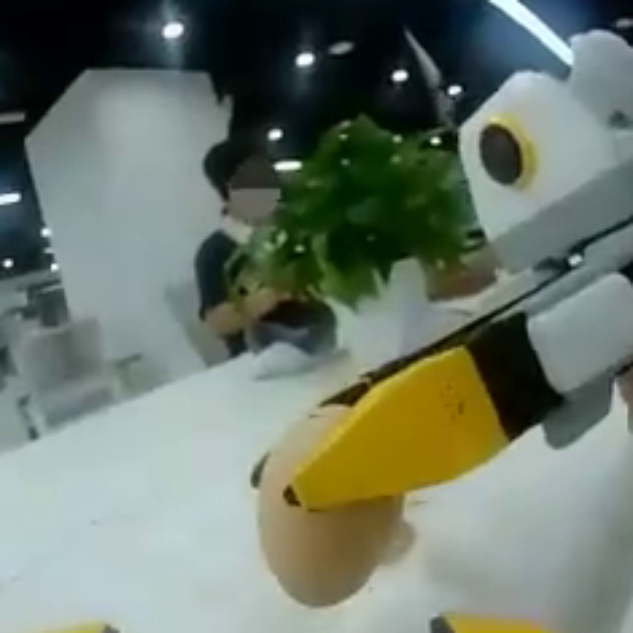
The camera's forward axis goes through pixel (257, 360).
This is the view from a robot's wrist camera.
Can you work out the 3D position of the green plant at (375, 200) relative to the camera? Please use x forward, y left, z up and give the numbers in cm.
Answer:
(70.8, -14.6, 20.5)
